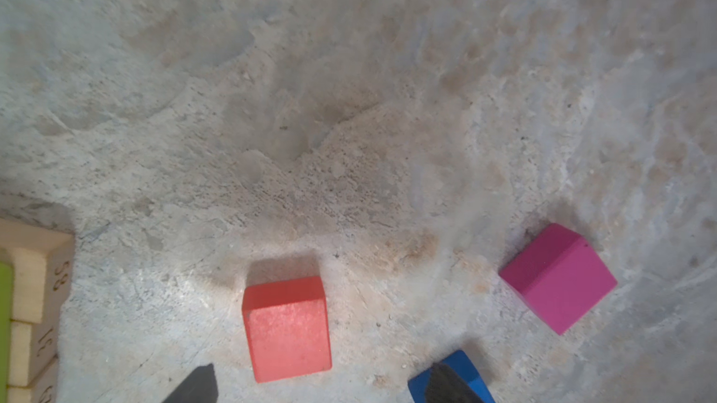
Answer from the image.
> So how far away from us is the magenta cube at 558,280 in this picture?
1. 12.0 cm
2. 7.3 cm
1
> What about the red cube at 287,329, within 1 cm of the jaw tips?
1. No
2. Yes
1
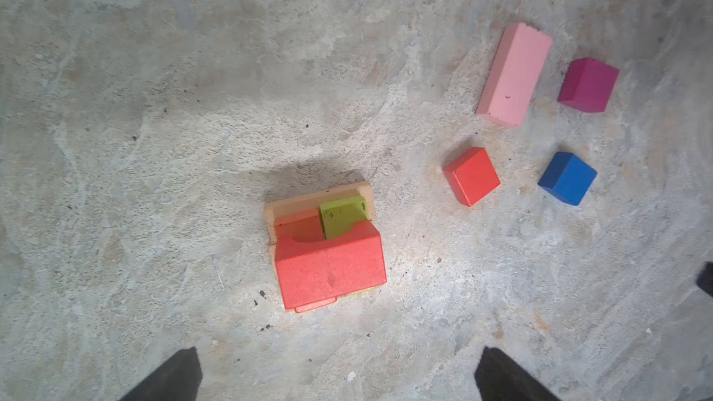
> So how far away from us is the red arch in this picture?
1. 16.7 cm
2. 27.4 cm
1
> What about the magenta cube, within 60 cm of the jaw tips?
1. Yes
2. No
1
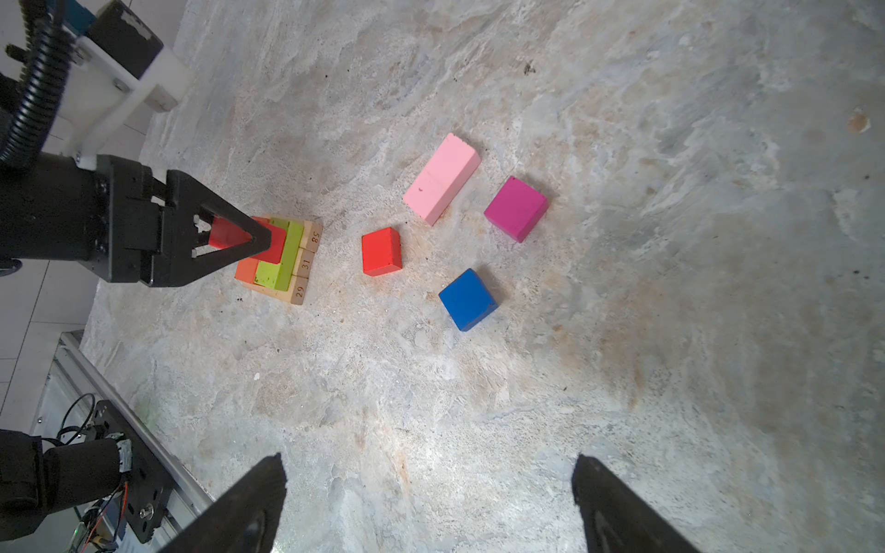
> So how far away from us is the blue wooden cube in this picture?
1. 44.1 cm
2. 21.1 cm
2
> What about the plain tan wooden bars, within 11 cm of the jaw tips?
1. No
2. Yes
1
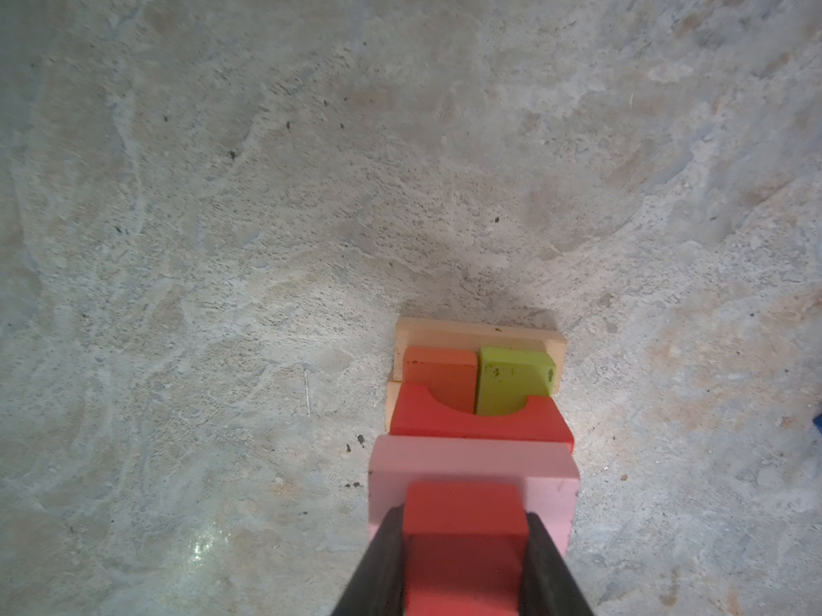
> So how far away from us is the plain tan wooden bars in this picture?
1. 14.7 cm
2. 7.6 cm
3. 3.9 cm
1
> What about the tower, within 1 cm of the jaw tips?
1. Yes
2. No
2
